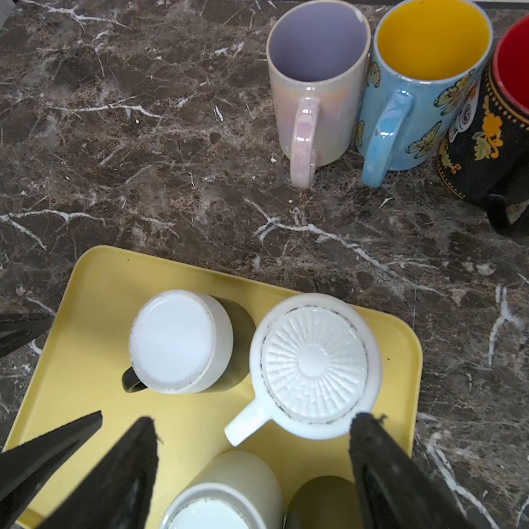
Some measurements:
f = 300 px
Determine whether the black handle @ (129, 386) is within 10 centimetres of the end-effector fingertips. No.
Up or down in my own frame, to aim at the pink mug? Up.
how far is the yellow tray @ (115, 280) away from the gripper tips
Round it. Say it as you would aloud. Thirty centimetres.
The pink mug, left or right of the fingertips, and how much? Round it. Say it as you would aloud. Right by six centimetres.
